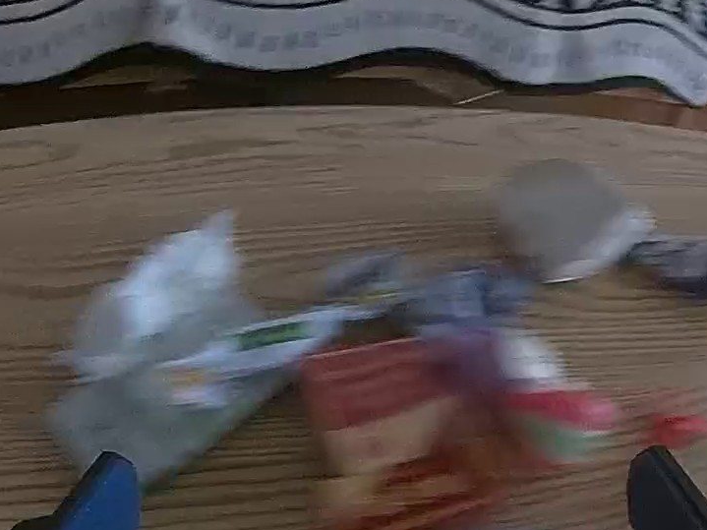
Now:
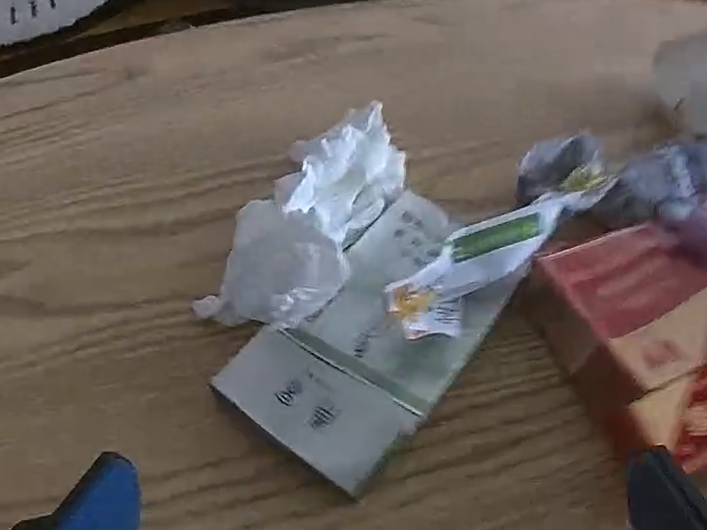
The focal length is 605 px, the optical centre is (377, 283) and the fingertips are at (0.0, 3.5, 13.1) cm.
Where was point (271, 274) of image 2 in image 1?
[101, 341]
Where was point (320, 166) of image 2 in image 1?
[162, 263]
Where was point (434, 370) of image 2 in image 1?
[199, 431]
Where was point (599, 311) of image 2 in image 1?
[337, 405]
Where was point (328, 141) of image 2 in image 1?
[172, 243]
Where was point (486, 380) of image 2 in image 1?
[247, 446]
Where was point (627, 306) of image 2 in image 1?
[361, 404]
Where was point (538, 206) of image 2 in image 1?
[316, 313]
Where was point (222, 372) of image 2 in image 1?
[50, 407]
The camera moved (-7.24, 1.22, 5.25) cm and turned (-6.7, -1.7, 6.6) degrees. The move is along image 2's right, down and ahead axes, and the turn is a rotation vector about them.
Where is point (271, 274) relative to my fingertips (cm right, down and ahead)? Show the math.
Match in image 1: (101, 341)
Lens distortion: too large to triangulate
Depth by eye ≈ 18.1 cm
Right of the camera = (x - centre x) · depth / focal length = (271 - 377) · 18.1 / 605 = -3.2 cm
Down from the camera = (y - centre y) · depth / focal length = (274 - 283) · 18.1 / 605 = -0.3 cm
From the fingertips = (right, down, depth) - fingertips = (-3.2, -0.3, 18.1) - (0.0, 3.5, 13.1) = (-3.2, -3.8, 5.0) cm
If I closed now, would that point be between the fingertips? no
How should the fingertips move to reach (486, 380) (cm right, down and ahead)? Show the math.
Match in image 1: (247, 446)
Lens distortion: small
Corrected for the turn = (247, 446) rotated by (6.7, 1.7, -6.6) degrees = (284, 384)
Shift in x = 284 - 486 = -202 px
Pixels from centre = 284 - 377 = -93 px
Depth = (focal length · move right - pixels from centre · move ahead) / shift = (605 · (-7.24) - (-93) · 5.25) / (-202) = (-4380.2 - (-488.25)) / (-202) = -3891.95 / (-202) = 19.3 cm
Right of the camera = (x - centre x) · depth / focal length = (486 - 377) · 19.3 / 605 = 3.5 cm
Down from the camera = (y - centre y) · depth / focal length = (380 - 283) · 19.3 / 605 = 3.1 cm
From the fingertips = (right, down, depth) - fingertips = (3.5, 3.1, 19.3) - (0.0, 3.5, 13.1) = (3.5, -0.4, 6.2) cm
If I closed now, would that point be between the fingertips? no
